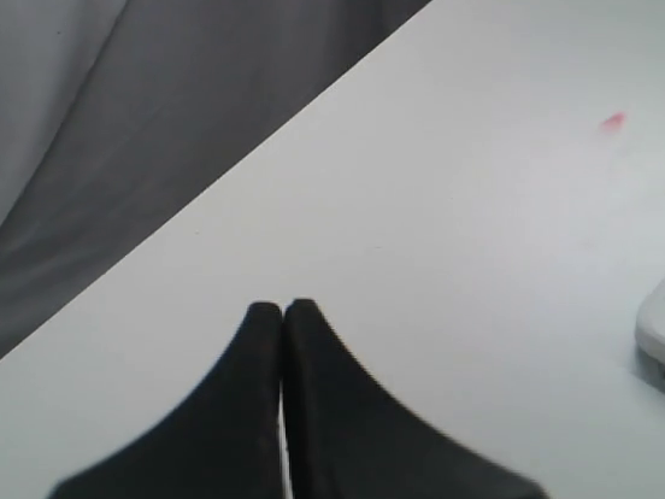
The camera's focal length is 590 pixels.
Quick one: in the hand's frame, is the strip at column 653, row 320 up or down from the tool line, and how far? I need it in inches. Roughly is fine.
down 4
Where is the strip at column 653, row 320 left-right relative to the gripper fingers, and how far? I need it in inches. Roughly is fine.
right 8
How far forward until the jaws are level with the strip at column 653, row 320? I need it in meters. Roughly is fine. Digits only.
0.20
